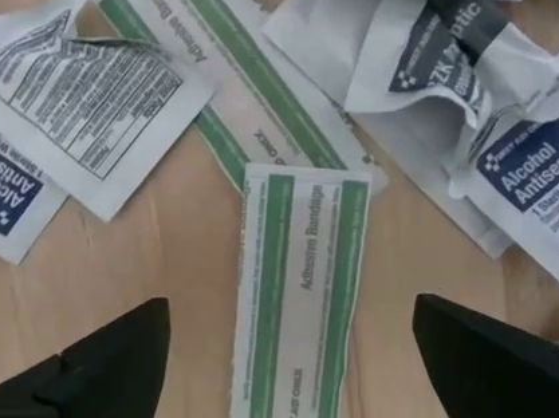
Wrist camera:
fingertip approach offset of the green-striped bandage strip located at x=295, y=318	0.007 m
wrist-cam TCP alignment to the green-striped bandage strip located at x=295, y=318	Right: 0.003 m, down: 0.006 m
